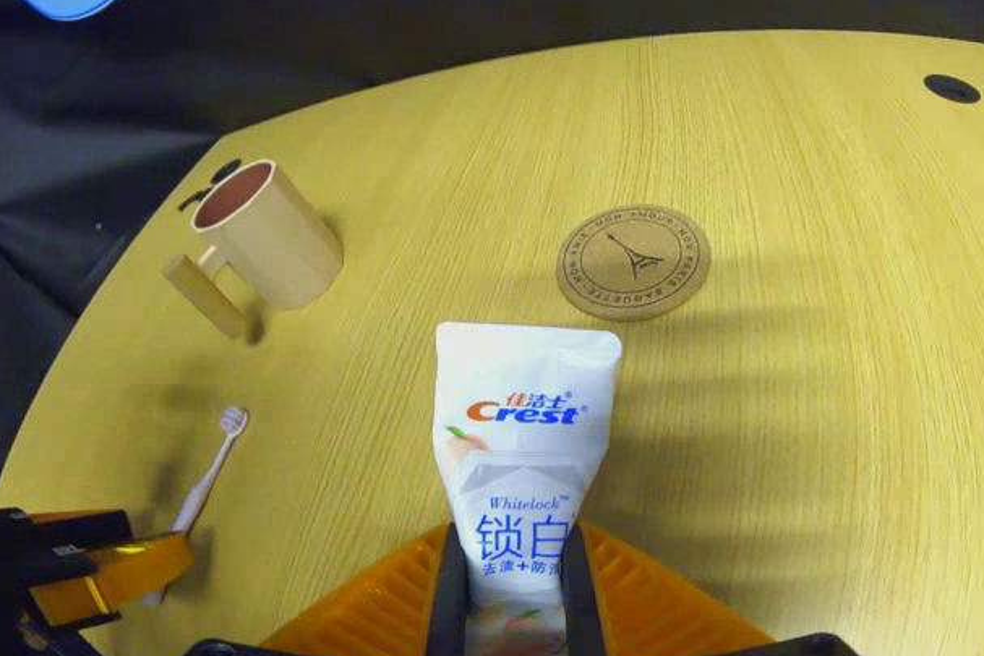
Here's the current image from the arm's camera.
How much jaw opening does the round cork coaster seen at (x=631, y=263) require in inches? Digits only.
3.8
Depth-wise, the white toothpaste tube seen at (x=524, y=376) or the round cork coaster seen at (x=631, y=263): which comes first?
white toothpaste tube
